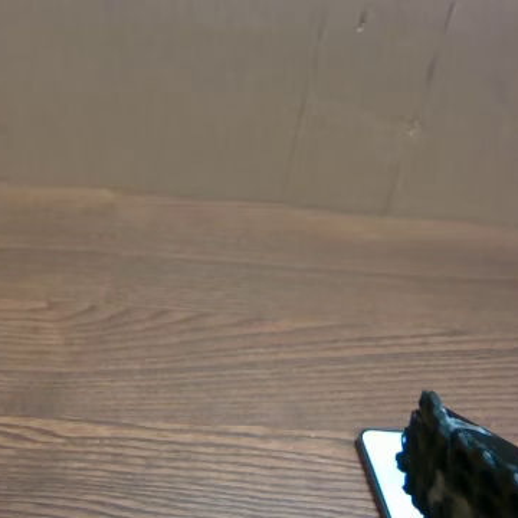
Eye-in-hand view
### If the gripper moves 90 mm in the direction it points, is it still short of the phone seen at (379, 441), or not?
yes

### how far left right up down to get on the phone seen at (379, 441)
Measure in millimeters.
121 mm to the right; 164 mm down

